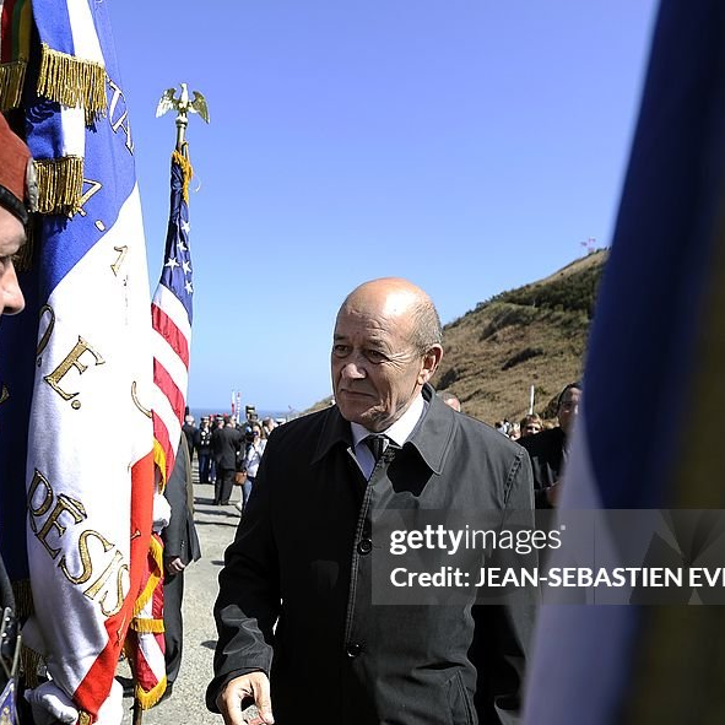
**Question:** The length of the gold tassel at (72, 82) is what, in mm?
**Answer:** Somewhere around 108 mm.

